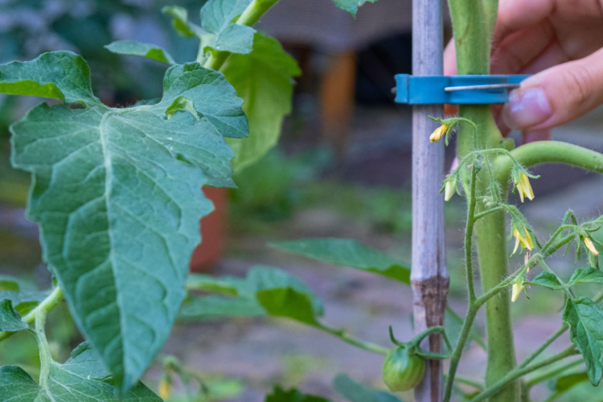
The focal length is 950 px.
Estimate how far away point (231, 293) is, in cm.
50.9
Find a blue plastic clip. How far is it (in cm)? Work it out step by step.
Pixel: (454, 88)
Endpoints: (395, 91), (529, 75)
Span in the image = sqrt((529 - 395)^2 + (91 - 75)^2) = 135 px
Actual span: about 5.6 cm
Depth = focal length * actual span / span in the image = 950 * 5.6 / 135 = 39.4 cm
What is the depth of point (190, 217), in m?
0.293
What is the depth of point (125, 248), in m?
0.282
